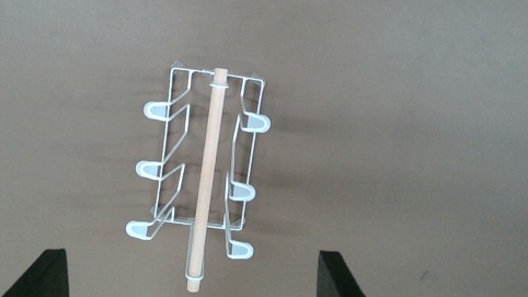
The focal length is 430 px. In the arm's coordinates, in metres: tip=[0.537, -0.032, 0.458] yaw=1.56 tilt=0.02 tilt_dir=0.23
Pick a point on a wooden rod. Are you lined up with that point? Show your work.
Wooden rod: at (219, 86)
Going straight down, the gripper lands at: (208, 146)
Error right in the image ≈ 0.012 m
Error up in the image ≈ 0.063 m
Image right, in the arm's axes = (cos(yaw), sin(yaw)) = (cos(1.56), sin(1.56)) = (0.011, 1.000)
Image up, in the arm's axes = (-sin(yaw), cos(yaw)) = (-1.000, 0.011)
Move = error right * image right + error up * image up = 0.012 * (0.011, 1.000) + 0.063 * (-1.000, 0.011) = (-0.063, 0.013) m
New position = tip + move = (0.537, -0.032) + (-0.063, 0.013) = (0.474, -0.019) m
Distance to move = sqrt((-0.063)^2 + 0.013^2) = 0.064 m
Lined up (within 0.02 m)? 0.064 >= 0.02, so no
